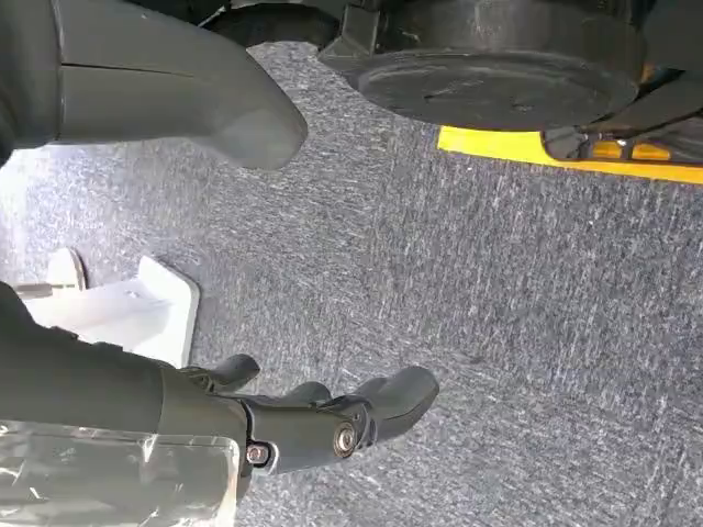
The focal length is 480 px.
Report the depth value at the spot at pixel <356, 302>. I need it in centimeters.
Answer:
103.5cm.
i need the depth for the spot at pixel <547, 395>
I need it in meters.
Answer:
0.795m.
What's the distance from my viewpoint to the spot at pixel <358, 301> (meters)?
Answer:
1.032m.
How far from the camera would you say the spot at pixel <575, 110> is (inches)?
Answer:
8.1in.
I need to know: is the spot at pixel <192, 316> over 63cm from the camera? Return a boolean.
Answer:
True
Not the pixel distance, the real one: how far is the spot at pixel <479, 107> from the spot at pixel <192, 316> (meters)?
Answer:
1.343m.
